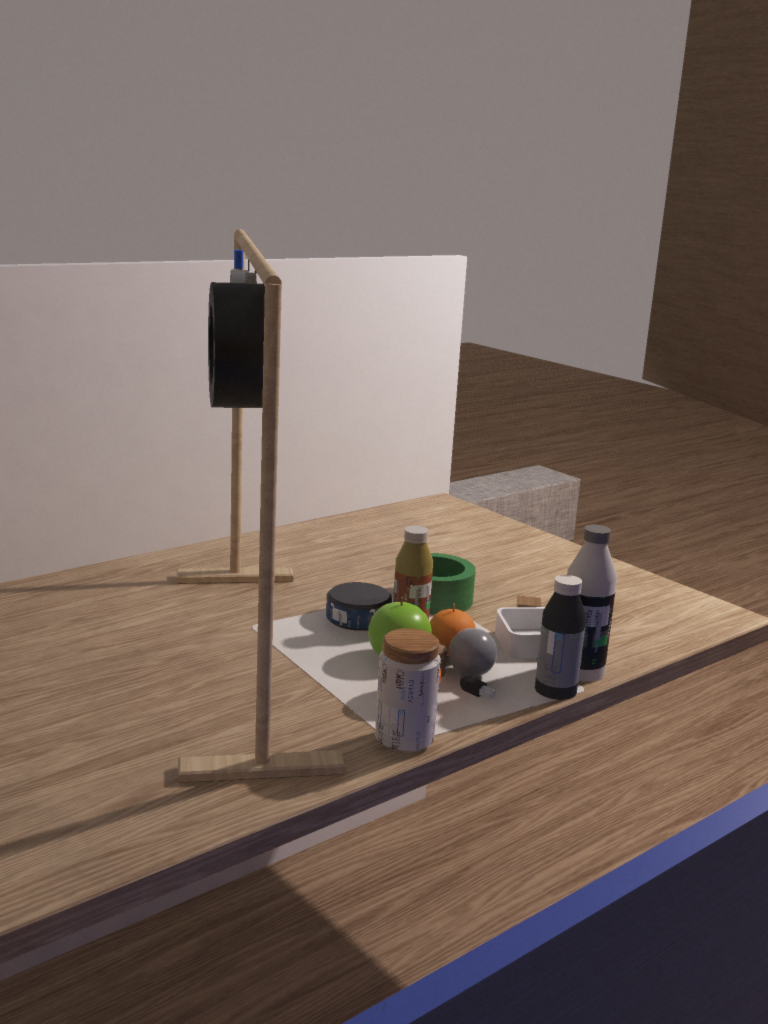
distance from the plug at (476, 687) to pixel (447, 674) - 0.06 metres
the bottle at (561, 641) z-depth - 1.22 metres
pixel (715, 28) or the jar at (407, 690) farther away - Pixel (715, 28)
pixel (447, 674)/pixel (239, 760) closer to camera - Pixel (239, 760)
the bottle at (561, 641) to the jar at (407, 690) dist - 0.22 metres
depth at the plug at (476, 687) - 1.23 metres
